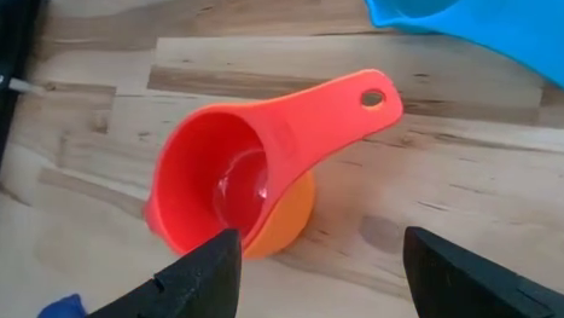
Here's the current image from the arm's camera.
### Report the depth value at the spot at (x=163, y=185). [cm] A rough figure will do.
22 cm.

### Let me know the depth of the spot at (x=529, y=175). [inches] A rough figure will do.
7 in.

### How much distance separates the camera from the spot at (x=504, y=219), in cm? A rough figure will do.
18 cm.

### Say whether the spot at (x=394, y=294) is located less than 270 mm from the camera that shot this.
Yes.

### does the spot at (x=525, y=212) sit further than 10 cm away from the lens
Yes.

